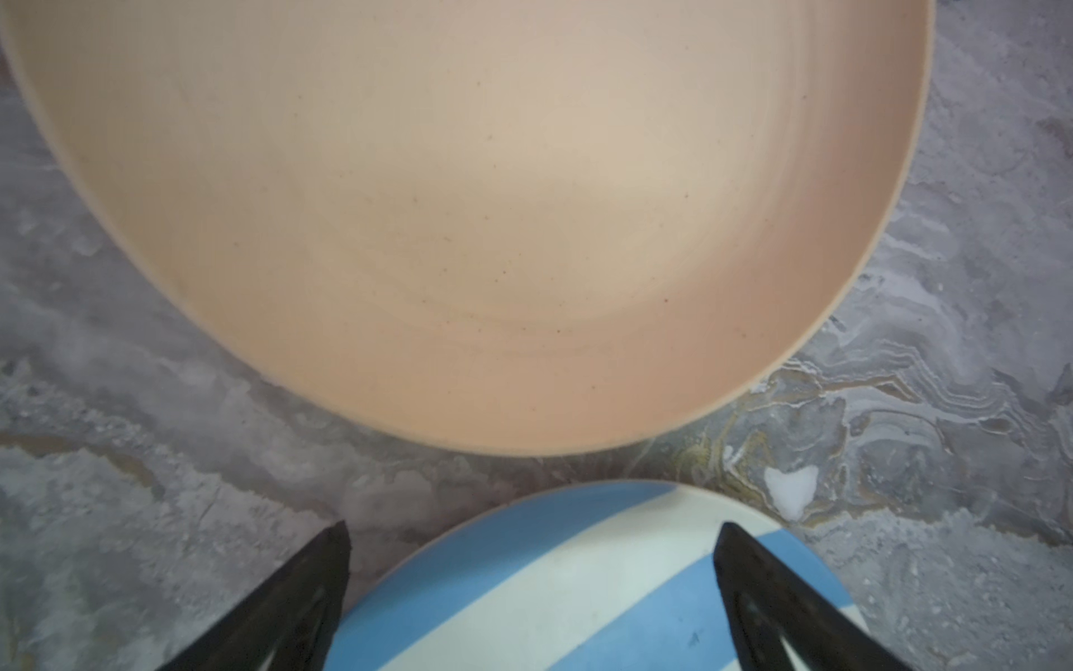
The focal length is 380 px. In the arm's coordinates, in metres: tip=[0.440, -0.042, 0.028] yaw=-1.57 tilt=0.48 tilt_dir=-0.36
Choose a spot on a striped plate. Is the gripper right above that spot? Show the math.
Striped plate: pixel (552, 580)
Spot straight below the gripper: (519, 514)
Offset right in the picture: about 0.008 m
Offset up in the picture: about -0.015 m
Picture right, in the arm's axes = (cos(yaw), sin(yaw)) = (cos(-1.57), sin(-1.57)) = (0.001, -1.000)
Picture up, in the arm's axes = (-sin(yaw), cos(yaw)) = (1.000, 0.001)
Move = offset right * picture right + offset up * picture up = 0.008 * (0.001, -1.000) + (-0.015) * (1.000, 0.001) = (-0.015, -0.008) m
New position = tip + move = (0.440, -0.042) + (-0.015, -0.008) = (0.425, -0.050) m
Length of the move = sqrt((-0.015)^2 + (-0.008)^2) = 0.017 m
Lined up (within 0.02 m)? 0.017 < 0.02, so yes
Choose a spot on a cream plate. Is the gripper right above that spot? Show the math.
Cream plate: pixel (464, 203)
Spot straight below the gripper: (519, 514)
Offset right in the picture: about -0.015 m
Offset up in the picture: about 0.083 m
Picture right, in the arm's axes = (cos(yaw), sin(yaw)) = (cos(-1.57), sin(-1.57)) = (0.001, -1.000)
Picture up, in the arm's axes = (-sin(yaw), cos(yaw)) = (1.000, 0.001)
Move = offset right * picture right + offset up * picture up = -0.015 * (0.001, -1.000) + 0.083 * (1.000, 0.001) = (0.083, 0.015) m
New position = tip + move = (0.440, -0.042) + (0.083, 0.015) = (0.523, -0.027) m
Length of the move = sqrt(0.083^2 + 0.015^2) = 0.084 m
Lined up (within 0.02 m)? 0.084 >= 0.02, so no
